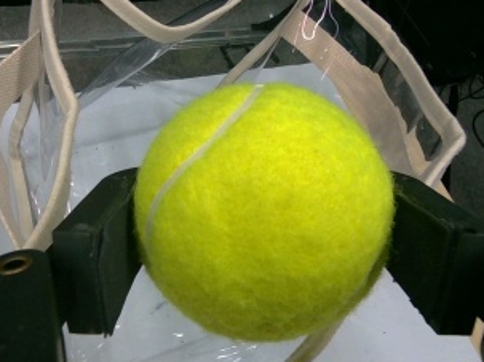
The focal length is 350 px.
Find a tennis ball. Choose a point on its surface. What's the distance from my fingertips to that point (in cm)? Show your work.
Where the fingertips would meet: pixel (255, 190), depth ≈ 11.2 cm
Tennis ball: pixel (264, 187), depth ≈ 6.8 cm
Forward = object depth - fingertip depth = 6.8 - 11.2 = -4.4 cm
Right of the fingertips ≈ -0.2 cm
Down from the fingertips ≈ -0.3 cm
Total distance = √(forward² + right² + down²) = √((-4.4)² + (-0.2)² + (-0.3)²) = 4.4 cm
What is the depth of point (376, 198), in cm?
7.5
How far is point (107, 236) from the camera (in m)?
0.070
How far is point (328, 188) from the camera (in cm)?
6.9
